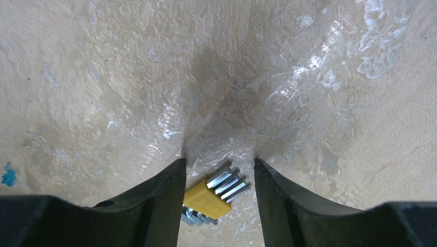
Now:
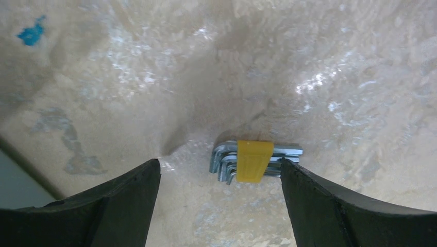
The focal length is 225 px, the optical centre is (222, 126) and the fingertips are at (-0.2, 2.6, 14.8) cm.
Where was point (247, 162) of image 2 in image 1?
[200, 206]
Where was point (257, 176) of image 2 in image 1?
[223, 208]
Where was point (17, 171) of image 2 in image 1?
out of view
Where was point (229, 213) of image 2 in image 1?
[228, 243]
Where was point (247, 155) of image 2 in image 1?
[193, 203]
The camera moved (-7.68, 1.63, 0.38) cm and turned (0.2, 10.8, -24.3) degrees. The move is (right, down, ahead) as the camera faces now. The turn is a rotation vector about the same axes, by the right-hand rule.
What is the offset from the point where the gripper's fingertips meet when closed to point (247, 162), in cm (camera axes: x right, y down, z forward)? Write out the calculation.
In image 1: (200, 206)
Lens distortion: small
Without the rotation = (200, 206) rotated by (-0.2, -10.8, 24.3) degrees = (124, 185)
Shift in x = 124 - 247 = -123 px
Pixels from centre = 124 - 222 = -98 px
Depth = (focal length · move right - pixels from centre · move ahead) / shift = (225 · (-7.68) - (-98) · 0.38) / (-123) = (-1728 - (-37.24)) / (-123) = -1690.76 / (-123) = 13.7 cm
Right of the camera = (x - centre x) · depth / focal length = (247 - 222) · 13.7 / 225 = 1.5 cm
Down from the camera = (y - centre y) · depth / focal length = (162 - 126) · 13.7 / 225 = 2.2 cm
From the fingertips = (right, down, depth) - fingertips = (1.5, 2.2, 13.7) - (-0.2, 2.6, 14.8) = (1.7, -0.4, -1.1) cm
If I closed now, would that point be between the fingertips? maybe
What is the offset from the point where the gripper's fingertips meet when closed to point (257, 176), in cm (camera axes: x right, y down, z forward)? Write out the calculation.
In image 1: (223, 208)
Lens distortion: small
Without the rotation = (223, 208) rotated by (-0.2, -10.8, 24.3) degrees = (146, 195)
Shift in x = 146 - 257 = -111 px
Pixels from centre = 146 - 222 = -76 px
Depth = (focal length · move right - pixels from centre · move ahead) / shift = (225 · (-7.68) - (-76) · 0.38) / (-111) = (-1728 - (-28.88)) / (-111) = -1699.12 / (-111) = 15.3 cm
Right of the camera = (x - centre x) · depth / focal length = (257 - 222) · 15.3 / 225 = 2.4 cm
Down from the camera = (y - centre y) · depth / focal length = (176 - 126) · 15.3 / 225 = 3.4 cm
From the fingertips = (right, down, depth) - fingertips = (2.4, 3.4, 15.3) - (-0.2, 2.6, 14.8) = (2.6, 0.8, 0.5) cm
If I closed now, would that point be between the fingertips? maybe
